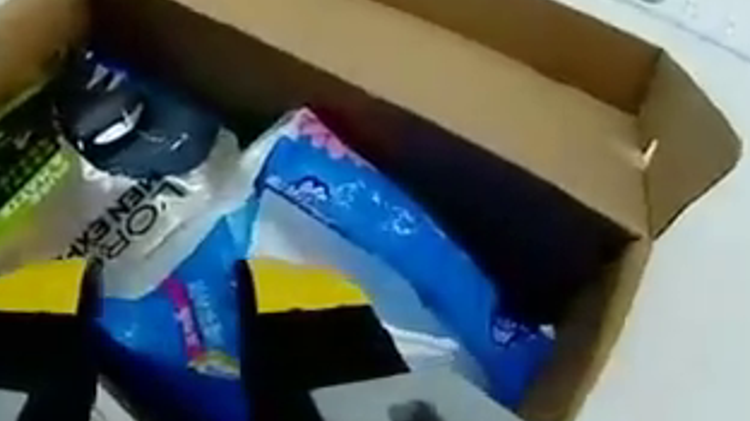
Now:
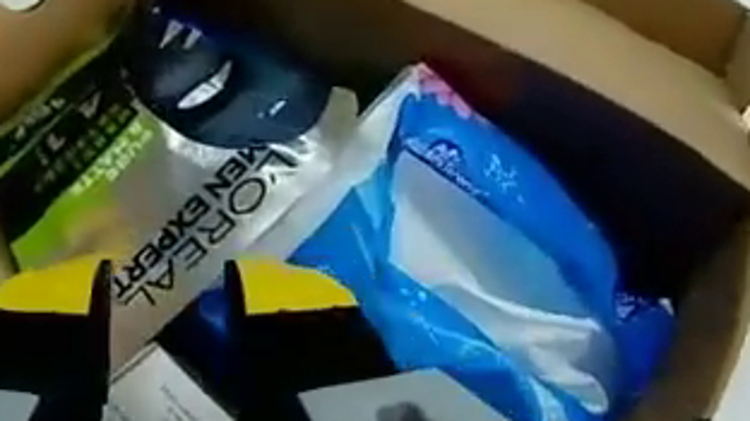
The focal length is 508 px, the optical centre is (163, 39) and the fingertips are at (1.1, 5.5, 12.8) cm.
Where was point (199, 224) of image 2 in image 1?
[101, 243]
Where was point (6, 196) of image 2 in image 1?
out of view
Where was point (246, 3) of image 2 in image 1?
[157, 52]
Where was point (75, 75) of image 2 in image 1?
[15, 111]
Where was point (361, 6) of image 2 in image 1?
[255, 57]
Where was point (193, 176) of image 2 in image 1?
[100, 202]
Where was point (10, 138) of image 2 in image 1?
out of view
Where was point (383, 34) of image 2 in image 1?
[274, 83]
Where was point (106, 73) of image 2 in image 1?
[40, 110]
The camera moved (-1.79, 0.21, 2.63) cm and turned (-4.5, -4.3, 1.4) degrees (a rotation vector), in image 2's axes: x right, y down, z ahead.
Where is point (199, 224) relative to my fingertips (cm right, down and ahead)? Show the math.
Match in image 1: (101, 243)
Lens distortion: too large to triangulate
Depth ≈ 14.1 cm
Right of the camera ≈ 1.1 cm
Down from the camera ≈ 5.4 cm
Offset = (right, down, depth) - fingertips = (1.1, 5.4, 14.1) - (1.1, 5.5, 12.8) = (0.0, -0.1, 1.3) cm
Is that point where the fingertips would close? maybe
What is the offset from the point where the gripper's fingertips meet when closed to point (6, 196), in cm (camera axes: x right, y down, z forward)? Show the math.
Match in image 1: out of view, so can't triangulate
Depth ≈ 20.9 cm
Right of the camera ≈ -6.9 cm
Down from the camera ≈ 6.9 cm
Offset = (right, down, depth) - fingertips = (-6.9, 6.9, 20.9) - (1.1, 5.5, 12.8) = (-8.0, 1.4, 8.1) cm
Is that point where the fingertips would close? no
